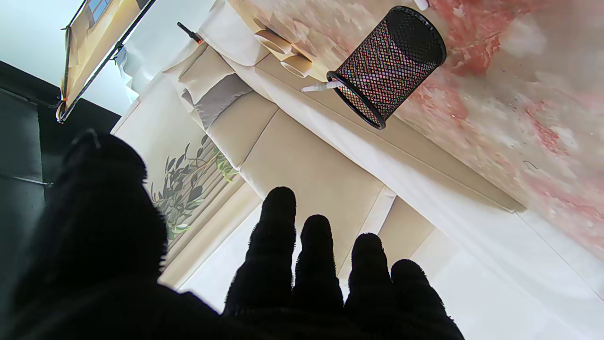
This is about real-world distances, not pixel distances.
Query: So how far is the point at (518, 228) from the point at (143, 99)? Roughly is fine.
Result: 128 centimeters
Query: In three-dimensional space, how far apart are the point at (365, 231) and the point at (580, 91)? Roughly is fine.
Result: 39 centimeters
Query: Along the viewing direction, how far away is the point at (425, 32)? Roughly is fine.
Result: 26 centimeters
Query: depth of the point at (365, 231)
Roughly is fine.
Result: 52 centimeters
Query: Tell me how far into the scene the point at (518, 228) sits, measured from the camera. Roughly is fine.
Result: 43 centimeters
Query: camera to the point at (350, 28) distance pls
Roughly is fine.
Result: 39 centimeters
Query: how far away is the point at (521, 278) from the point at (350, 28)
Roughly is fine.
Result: 47 centimeters
